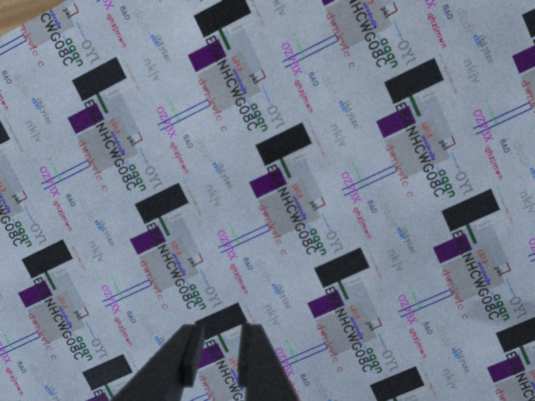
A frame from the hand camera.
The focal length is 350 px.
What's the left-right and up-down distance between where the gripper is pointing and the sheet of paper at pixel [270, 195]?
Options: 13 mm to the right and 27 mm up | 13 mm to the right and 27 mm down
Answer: 13 mm to the right and 27 mm up
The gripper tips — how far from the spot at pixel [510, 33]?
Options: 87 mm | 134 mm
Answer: 134 mm
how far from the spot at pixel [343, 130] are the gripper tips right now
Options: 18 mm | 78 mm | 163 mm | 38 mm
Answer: 78 mm
